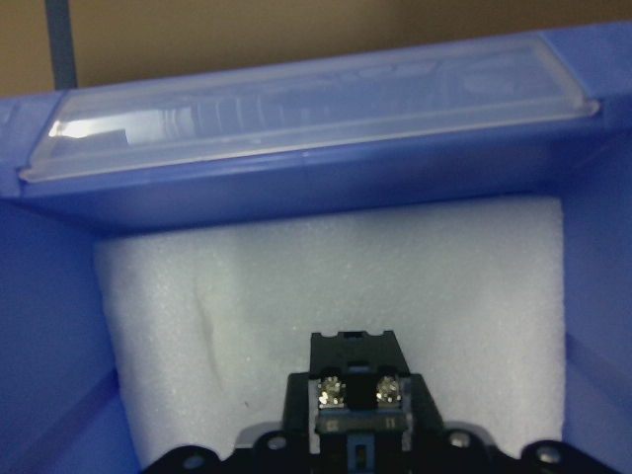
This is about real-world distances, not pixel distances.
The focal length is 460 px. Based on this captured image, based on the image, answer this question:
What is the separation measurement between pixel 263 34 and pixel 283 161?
0.08 metres

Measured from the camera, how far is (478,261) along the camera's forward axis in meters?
0.17

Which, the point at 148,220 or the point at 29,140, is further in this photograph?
the point at 148,220

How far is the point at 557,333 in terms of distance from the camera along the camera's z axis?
0.17 meters

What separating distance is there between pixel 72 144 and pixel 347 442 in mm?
112

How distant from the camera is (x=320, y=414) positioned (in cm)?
12.5

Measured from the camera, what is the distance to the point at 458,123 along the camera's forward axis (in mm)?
124

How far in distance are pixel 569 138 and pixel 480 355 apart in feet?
0.28

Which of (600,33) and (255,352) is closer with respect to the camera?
(600,33)

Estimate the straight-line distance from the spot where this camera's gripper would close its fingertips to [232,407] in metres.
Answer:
0.05

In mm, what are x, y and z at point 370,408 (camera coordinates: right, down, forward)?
(15, 48, 129)

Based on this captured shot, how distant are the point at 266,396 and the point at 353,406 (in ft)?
0.19

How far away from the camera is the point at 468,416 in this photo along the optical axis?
0.18m

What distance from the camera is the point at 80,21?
0.18 meters

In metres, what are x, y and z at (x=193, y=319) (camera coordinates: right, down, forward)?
(-0.048, 0.031, 0.173)

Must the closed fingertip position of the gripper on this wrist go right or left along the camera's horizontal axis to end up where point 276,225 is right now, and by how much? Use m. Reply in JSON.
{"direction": "left", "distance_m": 0.028}

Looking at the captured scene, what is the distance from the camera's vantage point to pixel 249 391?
0.582 ft

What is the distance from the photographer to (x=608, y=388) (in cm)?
14.6

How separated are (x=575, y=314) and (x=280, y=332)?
106 mm

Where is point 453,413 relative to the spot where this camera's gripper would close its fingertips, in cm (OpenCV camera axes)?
(4.0, 1.0, 1.6)

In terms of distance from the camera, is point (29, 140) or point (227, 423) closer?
point (29, 140)

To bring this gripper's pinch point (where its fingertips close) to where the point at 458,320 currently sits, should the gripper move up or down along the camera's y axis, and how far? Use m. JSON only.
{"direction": "up", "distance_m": 0.027}

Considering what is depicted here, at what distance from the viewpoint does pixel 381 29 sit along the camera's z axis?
18.2 cm

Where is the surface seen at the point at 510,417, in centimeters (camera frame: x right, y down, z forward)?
(7.4, 6.9, 17.6)

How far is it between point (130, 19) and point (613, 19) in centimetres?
19.2
